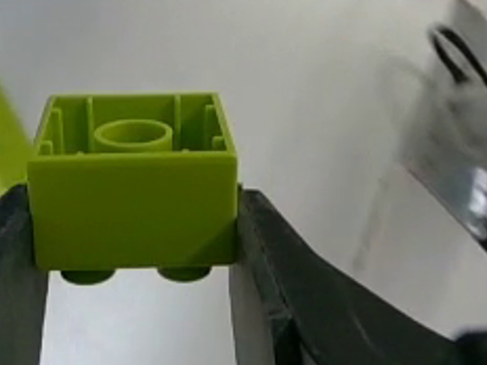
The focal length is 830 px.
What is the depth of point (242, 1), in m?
0.538
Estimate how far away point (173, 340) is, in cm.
42.1
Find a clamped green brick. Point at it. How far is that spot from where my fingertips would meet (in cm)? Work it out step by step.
Where the fingertips would meet: at (138, 206), depth ~ 14.9 cm
Clamped green brick: at (133, 175), depth ~ 12.4 cm
Forward = object depth - fingertip depth = 12.4 - 14.9 = -2.5 cm
Right of the fingertips ~ 0.0 cm
Down from the fingertips ~ -0.8 cm
Straight-line distance = sqrt(forward**2 + right**2 + down**2) = sqrt((-2.5)**2 + 0.0**2 + (-0.8)**2) = 2.6 cm
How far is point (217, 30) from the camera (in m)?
0.514
